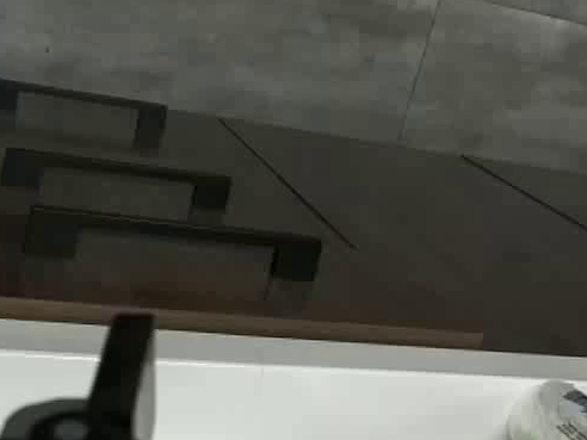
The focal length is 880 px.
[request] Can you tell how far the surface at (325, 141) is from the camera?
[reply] Depth: 1408 mm.
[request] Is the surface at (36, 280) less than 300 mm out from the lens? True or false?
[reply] False
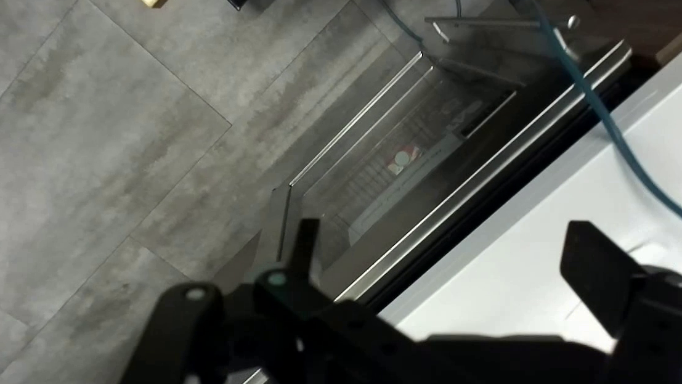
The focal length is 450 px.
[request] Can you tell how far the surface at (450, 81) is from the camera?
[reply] Depth: 978 mm.
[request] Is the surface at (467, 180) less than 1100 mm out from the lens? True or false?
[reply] True
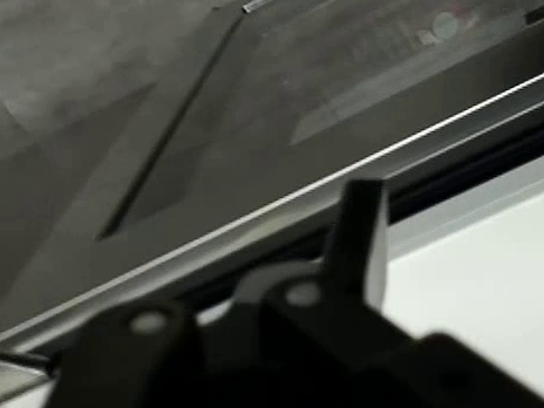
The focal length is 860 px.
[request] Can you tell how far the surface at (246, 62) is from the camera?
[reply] Depth: 1056 mm.
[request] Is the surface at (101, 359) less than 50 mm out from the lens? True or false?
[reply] False
